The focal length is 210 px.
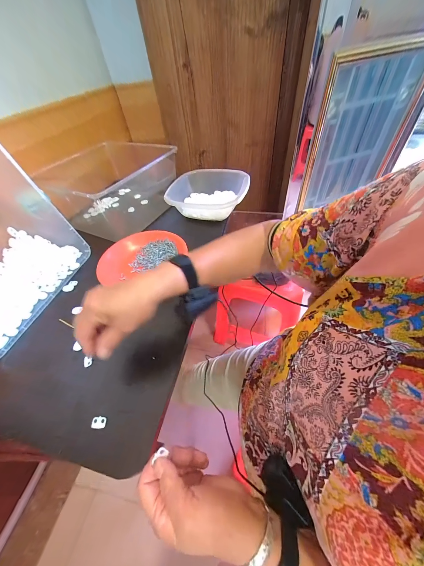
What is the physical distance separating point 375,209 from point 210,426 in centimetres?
84.6

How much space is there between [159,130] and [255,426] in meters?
1.044

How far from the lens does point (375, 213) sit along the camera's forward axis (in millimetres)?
188

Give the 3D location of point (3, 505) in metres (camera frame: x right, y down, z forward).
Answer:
(-0.738, 0.787, 0.737)

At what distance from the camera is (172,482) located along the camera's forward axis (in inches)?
8.08

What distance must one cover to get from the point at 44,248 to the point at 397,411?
2.201ft

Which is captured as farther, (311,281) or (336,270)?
(311,281)

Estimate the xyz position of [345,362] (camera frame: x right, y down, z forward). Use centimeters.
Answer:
(12.5, 7.5, 19.5)

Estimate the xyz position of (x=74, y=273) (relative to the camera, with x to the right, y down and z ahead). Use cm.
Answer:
(-31.5, -2.3, 48.0)

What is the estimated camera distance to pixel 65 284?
1.499 ft

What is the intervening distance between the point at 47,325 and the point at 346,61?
3.057ft

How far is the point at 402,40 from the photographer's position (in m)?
0.563

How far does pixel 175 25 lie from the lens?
19.84 inches

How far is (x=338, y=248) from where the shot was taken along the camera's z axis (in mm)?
233

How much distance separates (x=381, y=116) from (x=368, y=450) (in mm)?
963

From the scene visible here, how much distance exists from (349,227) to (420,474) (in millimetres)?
202

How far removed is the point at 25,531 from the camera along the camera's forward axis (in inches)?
29.55

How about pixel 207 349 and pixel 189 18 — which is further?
pixel 207 349

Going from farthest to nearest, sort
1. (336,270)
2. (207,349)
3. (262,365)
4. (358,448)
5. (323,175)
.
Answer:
(207,349) > (323,175) > (262,365) > (336,270) > (358,448)

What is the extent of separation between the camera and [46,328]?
40.2 cm

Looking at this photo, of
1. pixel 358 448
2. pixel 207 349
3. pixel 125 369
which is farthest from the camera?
pixel 207 349

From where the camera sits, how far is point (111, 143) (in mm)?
672

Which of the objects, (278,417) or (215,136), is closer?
(278,417)
